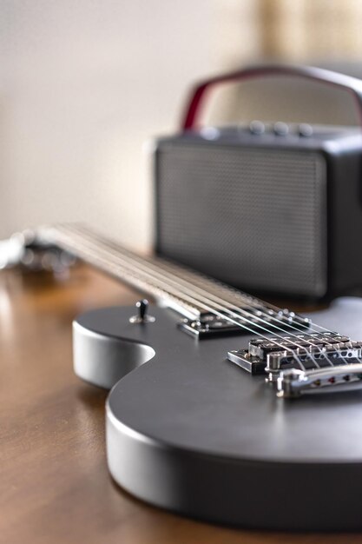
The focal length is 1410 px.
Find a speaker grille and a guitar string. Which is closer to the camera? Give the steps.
Speaker grille: pixel (245, 214), depth ≈ 137.9 cm
Guitar string: pixel (230, 312), depth ≈ 113.4 cm
Compare the depths: 113.4 < 137.9
Answer: guitar string
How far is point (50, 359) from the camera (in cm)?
118.8
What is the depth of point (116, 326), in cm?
111.8
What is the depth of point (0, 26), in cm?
174.4
